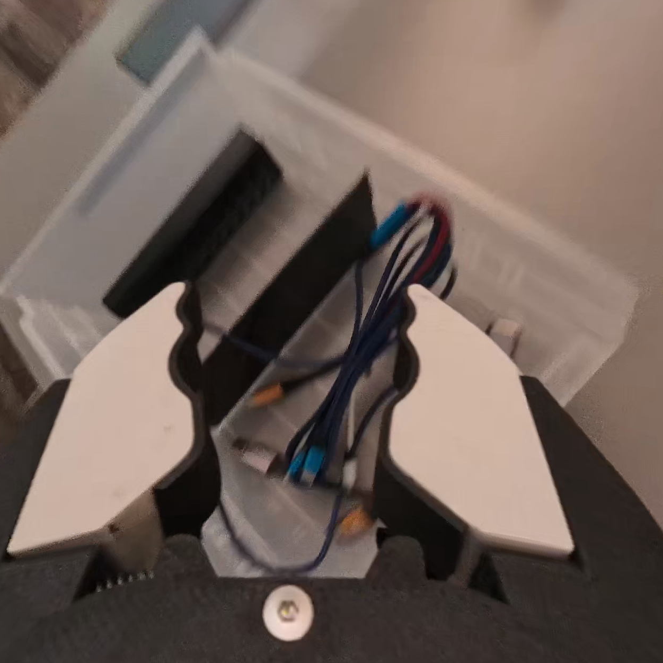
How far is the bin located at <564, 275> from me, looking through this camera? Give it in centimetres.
18.7
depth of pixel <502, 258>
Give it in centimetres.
21.2
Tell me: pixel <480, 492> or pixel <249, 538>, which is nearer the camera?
pixel <480, 492>
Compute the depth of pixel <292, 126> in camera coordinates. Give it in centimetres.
26.1
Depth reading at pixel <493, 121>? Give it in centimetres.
30.2
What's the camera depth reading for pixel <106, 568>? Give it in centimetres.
6.1
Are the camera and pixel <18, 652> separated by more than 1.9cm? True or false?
true
